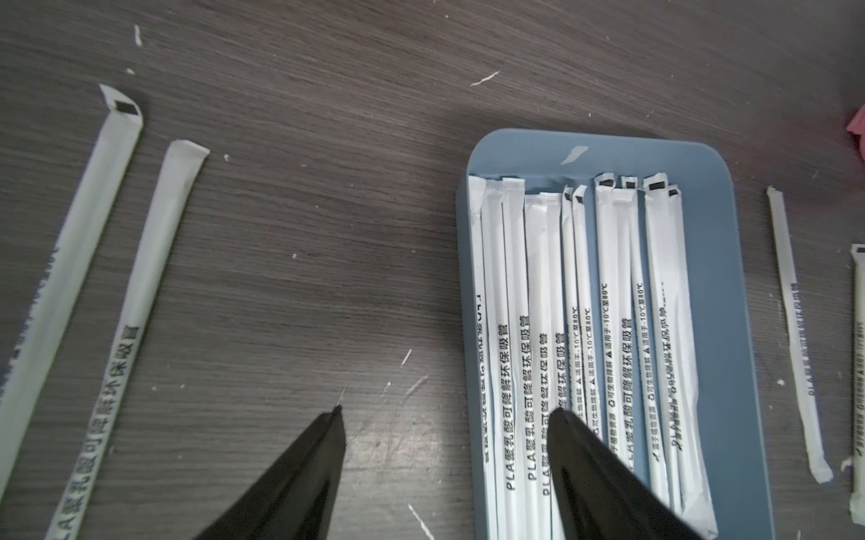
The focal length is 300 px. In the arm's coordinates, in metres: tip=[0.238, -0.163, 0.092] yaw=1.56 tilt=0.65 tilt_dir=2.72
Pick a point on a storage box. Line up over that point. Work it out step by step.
Storage box: at (527, 154)
Spot straight below the gripper: (396, 373)
Offset right in the image ≈ 0.072 m
Offset up in the image ≈ 0.119 m
Image right, in the arm's axes = (cos(yaw), sin(yaw)) = (cos(1.56), sin(1.56)) = (0.011, 1.000)
Image up, in the arm's axes = (-sin(yaw), cos(yaw)) = (-1.000, 0.011)
Move = offset right × image right + offset up × image up = 0.072 × (0.011, 1.000) + 0.119 × (-1.000, 0.011) = (-0.118, 0.073) m
Goal = tip + move = (0.238, -0.163) + (-0.118, 0.073) = (0.120, -0.090) m
Distance to move = √((-0.118)² + 0.073²) = 0.139 m
Lined up before the move (within 0.02 m)? 0.139 ≥ 0.02, so no
